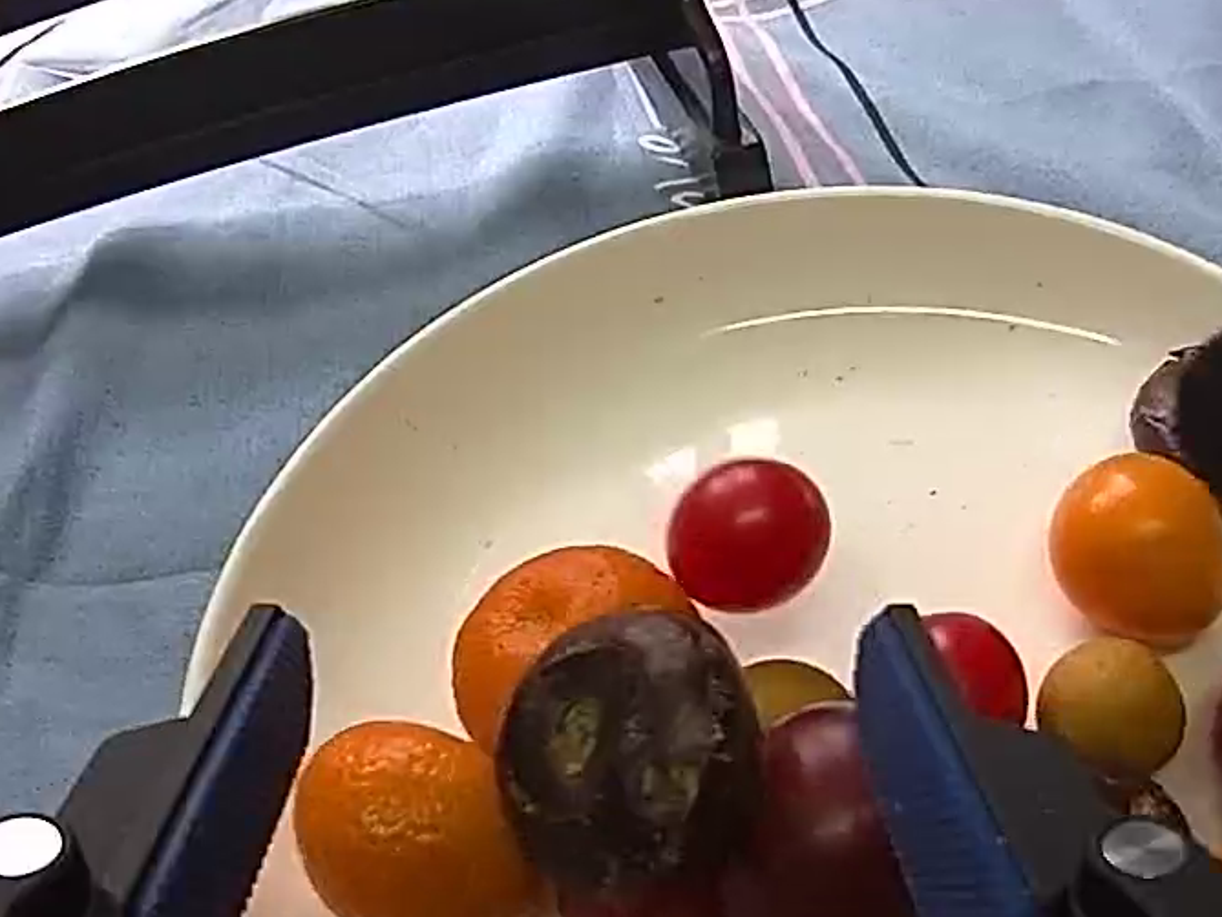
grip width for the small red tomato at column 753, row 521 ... 29 millimeters
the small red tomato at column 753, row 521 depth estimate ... 194 millimeters
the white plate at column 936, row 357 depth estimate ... 261 millimeters
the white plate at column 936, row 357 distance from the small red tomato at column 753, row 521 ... 92 millimeters
